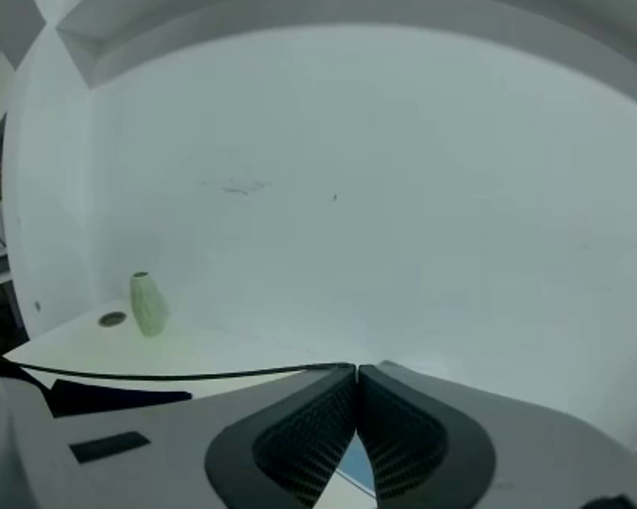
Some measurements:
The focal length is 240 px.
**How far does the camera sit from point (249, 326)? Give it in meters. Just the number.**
0.412

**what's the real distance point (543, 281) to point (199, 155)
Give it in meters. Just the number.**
0.592

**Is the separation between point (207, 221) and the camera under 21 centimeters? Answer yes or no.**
no

